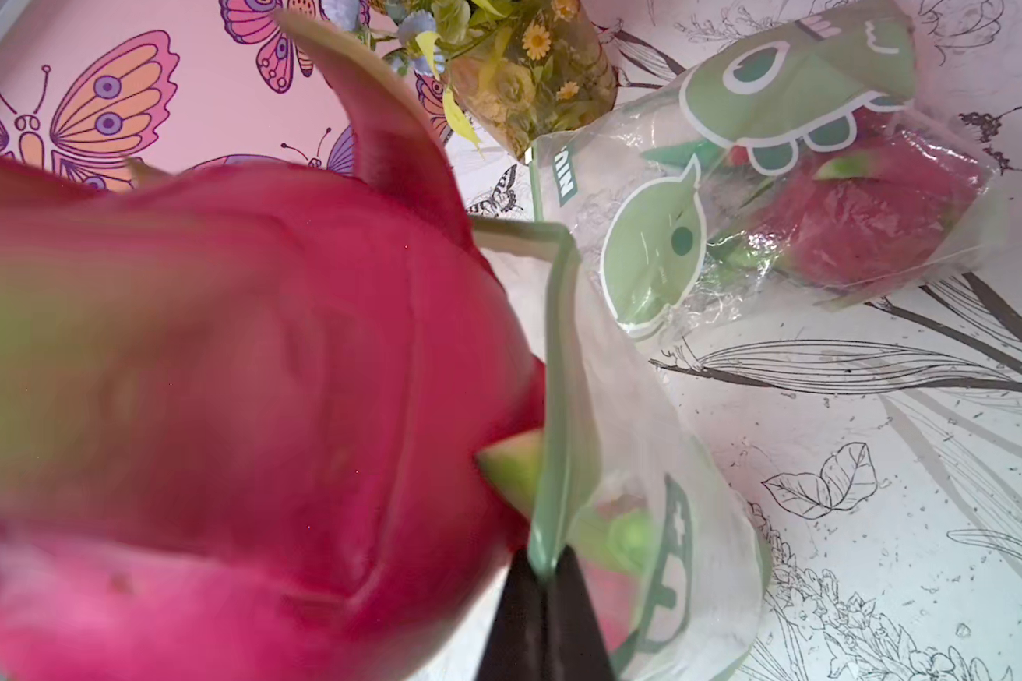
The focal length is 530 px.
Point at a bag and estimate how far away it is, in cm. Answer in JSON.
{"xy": [780, 166], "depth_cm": 32.1}
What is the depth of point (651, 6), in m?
0.59
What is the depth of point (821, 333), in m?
0.36
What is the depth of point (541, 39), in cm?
45.7
